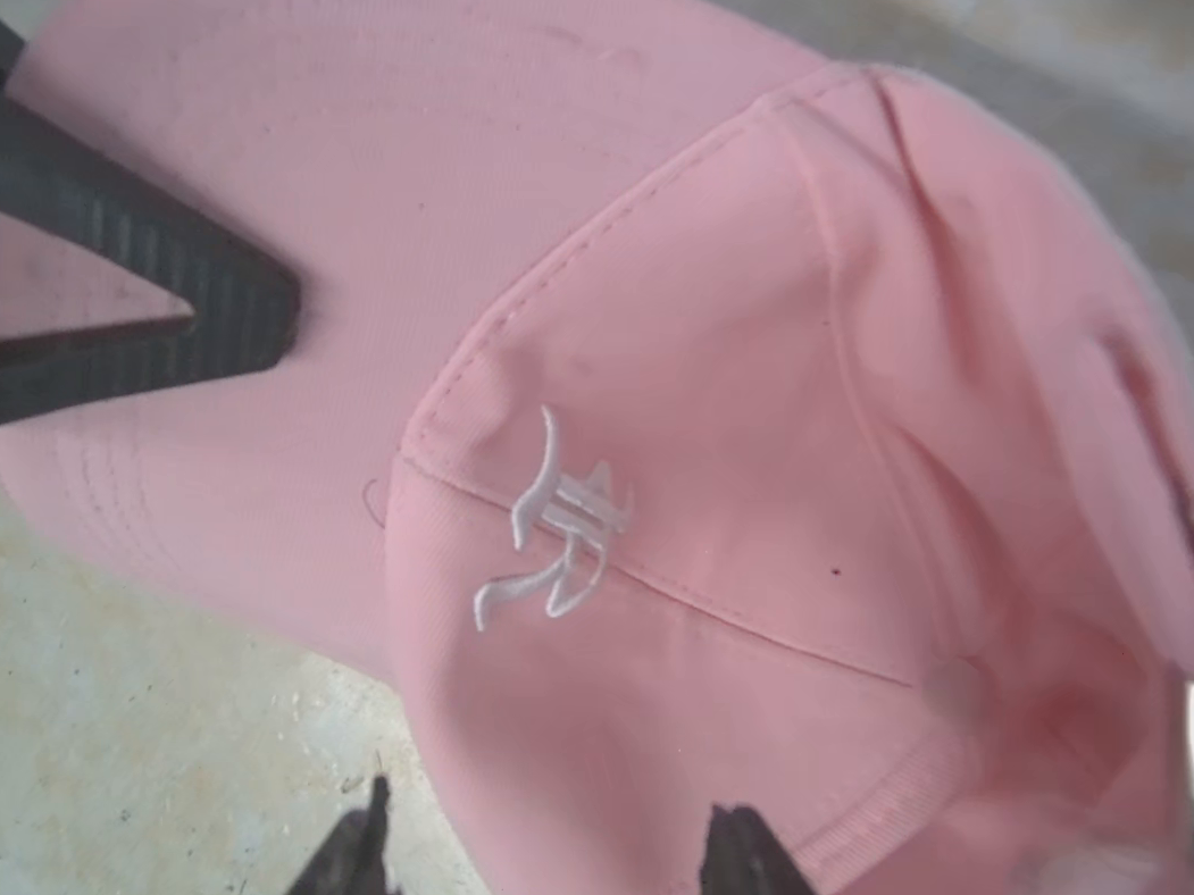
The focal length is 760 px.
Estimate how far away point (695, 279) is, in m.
0.14
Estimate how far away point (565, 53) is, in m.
0.13
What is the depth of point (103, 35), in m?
0.11
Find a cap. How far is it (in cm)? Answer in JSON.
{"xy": [721, 454], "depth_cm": 16.3}
